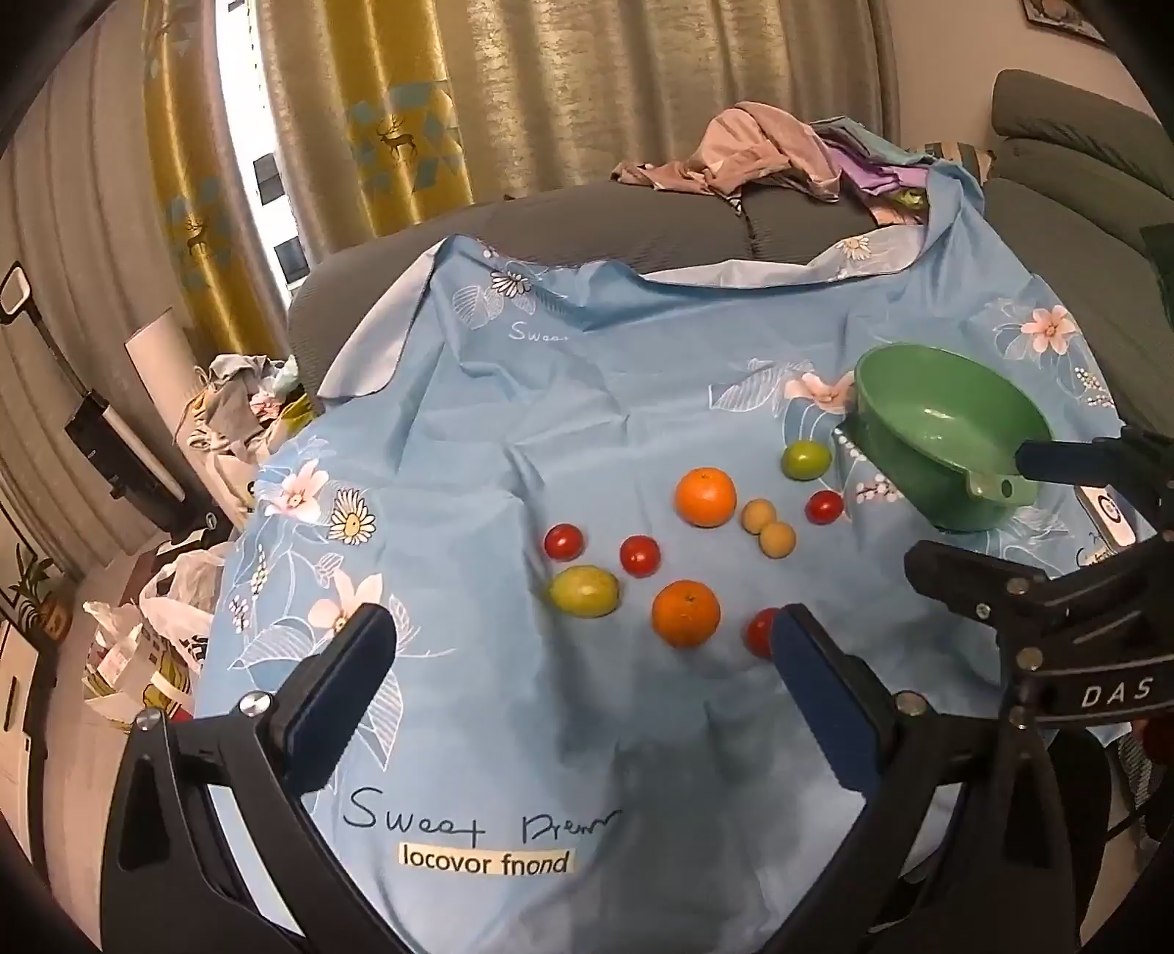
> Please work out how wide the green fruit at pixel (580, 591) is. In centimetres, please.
About 4.5 centimetres across.
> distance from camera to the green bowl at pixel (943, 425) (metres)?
The depth is 0.354 metres.
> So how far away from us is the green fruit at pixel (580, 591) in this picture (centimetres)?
I'd estimate 27.6 centimetres.
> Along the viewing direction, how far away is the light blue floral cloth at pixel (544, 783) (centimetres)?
It's 20.3 centimetres away.
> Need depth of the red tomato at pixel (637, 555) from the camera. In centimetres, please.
30.2 centimetres or so.
